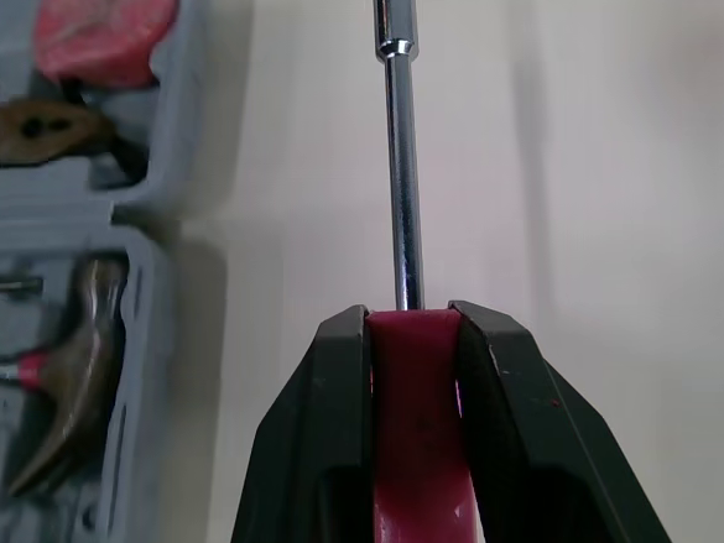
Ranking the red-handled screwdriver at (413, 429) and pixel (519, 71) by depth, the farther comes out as pixel (519, 71).
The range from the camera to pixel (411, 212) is 10.0 centimetres.
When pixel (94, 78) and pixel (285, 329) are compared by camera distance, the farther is pixel (94, 78).
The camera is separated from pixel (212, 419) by 14.9 centimetres.
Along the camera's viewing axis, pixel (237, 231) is 16.4 centimetres out.
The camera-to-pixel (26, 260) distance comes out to 16.4 centimetres.
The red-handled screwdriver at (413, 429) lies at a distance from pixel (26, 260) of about 15.1 centimetres.
